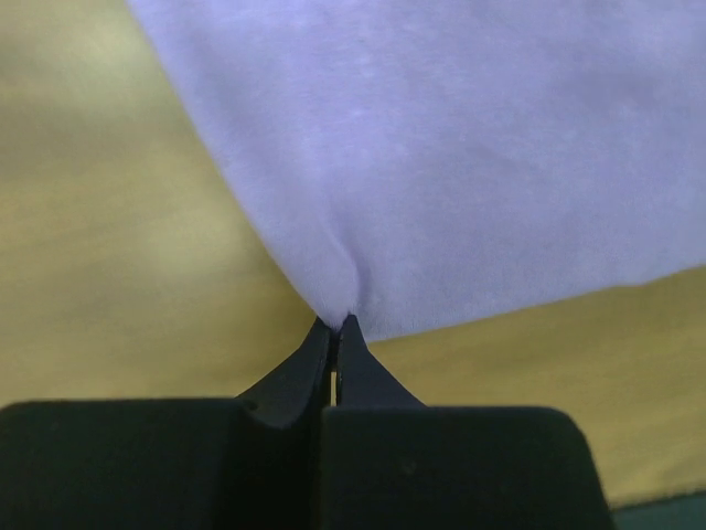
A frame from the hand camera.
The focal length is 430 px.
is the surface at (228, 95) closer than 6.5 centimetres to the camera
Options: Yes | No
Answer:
No
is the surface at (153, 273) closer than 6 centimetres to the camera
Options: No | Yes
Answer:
No
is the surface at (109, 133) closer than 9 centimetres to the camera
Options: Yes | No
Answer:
No
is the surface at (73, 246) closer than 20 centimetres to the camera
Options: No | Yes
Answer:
Yes
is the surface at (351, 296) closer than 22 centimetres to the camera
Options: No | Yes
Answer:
Yes
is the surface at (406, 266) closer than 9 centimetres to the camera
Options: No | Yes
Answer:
No
